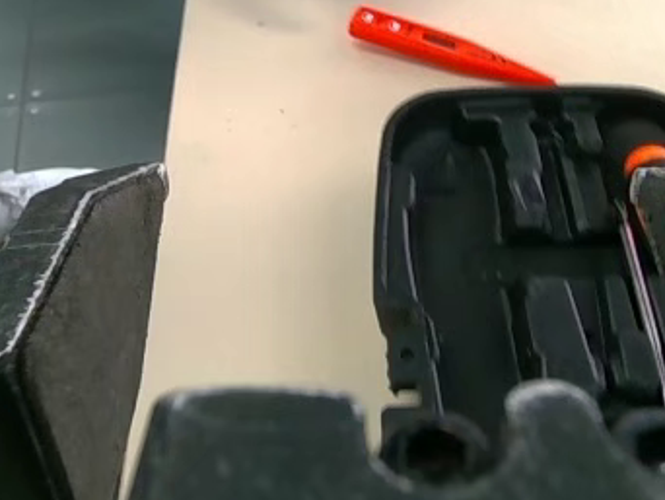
- which one closer to camera, the point at (209, 39) or the point at (123, 226)? Reply in plain English.
- Closer: the point at (123, 226)
- For this image, is the point at (86, 374) less than 10 cm away from the camera?
- yes
- Compared with the point at (72, 244), is the point at (399, 355) farther from the camera?
- yes
- Range to the point at (422, 275)? Reply in plain English.
- The depth is 28.7 cm.
- How far off is the point at (430, 310) from whoever took this picture? Reply in plain English.
- I'd say 27.8 cm.
